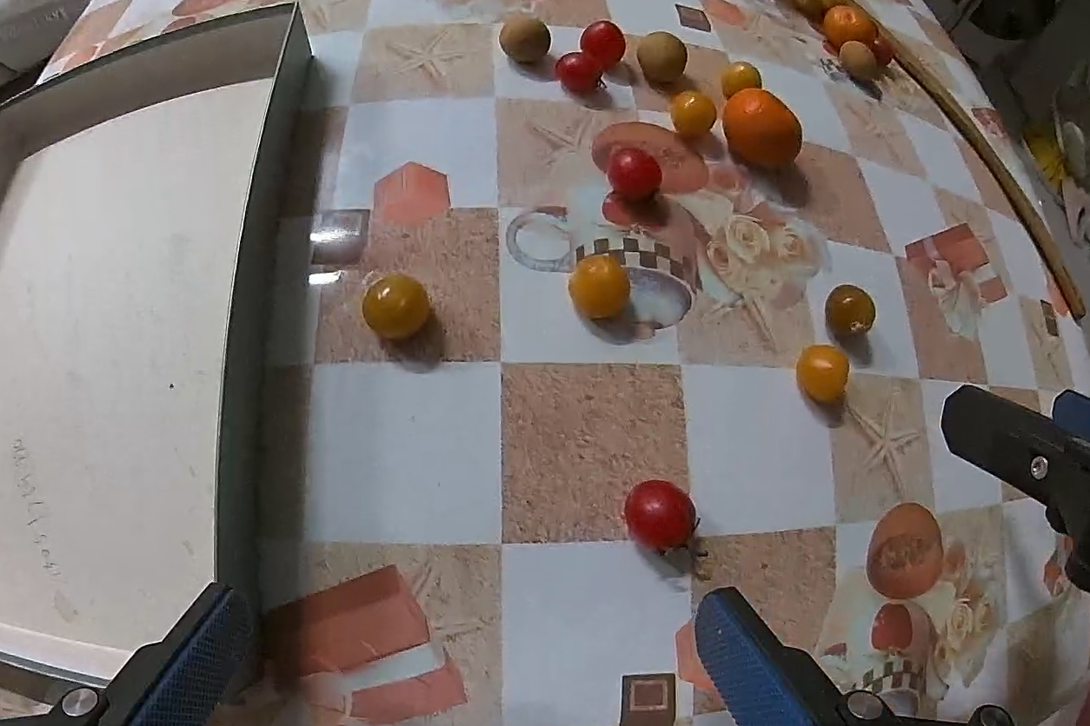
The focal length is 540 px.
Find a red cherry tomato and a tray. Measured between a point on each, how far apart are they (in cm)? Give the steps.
Red cherry tomato: at (660, 513), depth: about 15.6 cm
Tray: at (70, 465), depth: about 17.1 cm
Gap across the image: about 21.8 cm
Depth gap = 17.1 - 15.6 = 1.5 cm
Total distance = sqrt(gap across the image^2 + depth gap^2) = sqrt(21.8^2 + 1.5^2) = 21.9 cm
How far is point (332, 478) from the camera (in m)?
0.177
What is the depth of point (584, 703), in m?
0.159
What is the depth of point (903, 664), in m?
0.154
